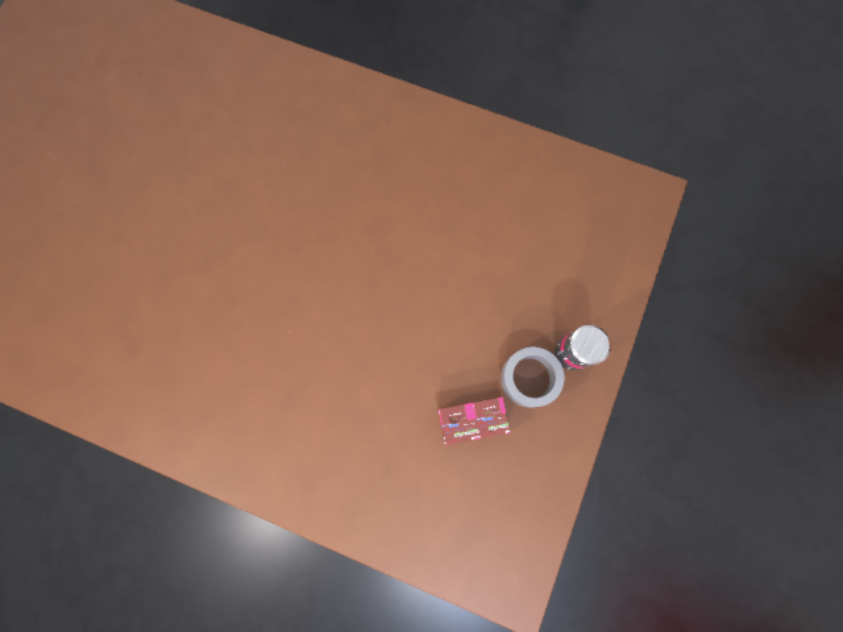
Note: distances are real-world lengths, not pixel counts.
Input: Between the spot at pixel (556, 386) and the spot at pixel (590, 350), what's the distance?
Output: 10.0 centimeters.
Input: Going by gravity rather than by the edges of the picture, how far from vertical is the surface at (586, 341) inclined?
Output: 90°.
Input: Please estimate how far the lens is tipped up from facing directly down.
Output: 11°.
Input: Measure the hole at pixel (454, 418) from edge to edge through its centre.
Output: 2.0 centimeters.
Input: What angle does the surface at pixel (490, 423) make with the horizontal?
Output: 1°.
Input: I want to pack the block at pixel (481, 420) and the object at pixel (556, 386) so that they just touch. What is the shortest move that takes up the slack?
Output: 1.4 centimeters.
